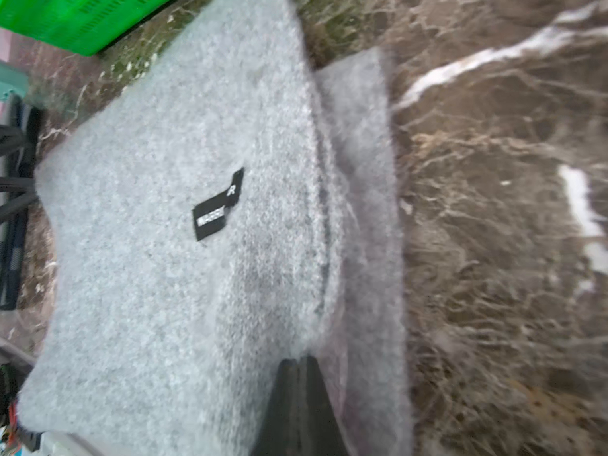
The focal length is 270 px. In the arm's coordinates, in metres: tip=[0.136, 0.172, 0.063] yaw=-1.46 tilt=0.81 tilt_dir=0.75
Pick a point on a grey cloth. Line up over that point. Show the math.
Grey cloth: pixel (180, 318)
Going straight down, the gripper lands at: (350, 340)
Gap right in the image ≈ -0.075 m
Gap up in the image ≈ 0.010 m
Image right, in the arm's axes = (cos(yaw), sin(yaw)) = (cos(-1.46), sin(-1.46)) = (0.111, -0.994)
Image up, in the arm's axes = (-sin(yaw), cos(yaw)) = (0.994, 0.111)
Move = gap right × image right + gap up × image up = -0.075 × (0.111, -0.994) + 0.010 × (0.994, 0.111) = (0.002, 0.076) m
New position = tip + move = (0.136, 0.172) + (0.002, 0.076) = (0.138, 0.248) m
Distance to move = √(0.002² + 0.076²) = 0.076 m
Lined up to begin with (within 0.02 m)? 0.076 ≥ 0.02, so no
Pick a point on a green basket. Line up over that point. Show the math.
Green basket: pixel (74, 16)
Going straight down, the gripper lands at: (350, 340)
Gap right in the image ≈ -0.241 m
Gap up in the image ≈ 0.253 m
Image right, in the arm's axes = (cos(yaw), sin(yaw)) = (cos(-1.46), sin(-1.46)) = (0.111, -0.994)
Image up, in the arm's axes = (-sin(yaw), cos(yaw)) = (0.994, 0.111)
Move = gap right × image right + gap up × image up = -0.241 × (0.111, -0.994) + 0.253 × (0.994, 0.111) = (0.225, 0.268) m
New position = tip + move = (0.136, 0.172) + (0.225, 0.268) = (0.361, 0.440) m
Distance to move = √(0.225² + 0.268²) = 0.350 m
Lined up to begin with (within 0.02 m)? 0.350 ≥ 0.02, so no
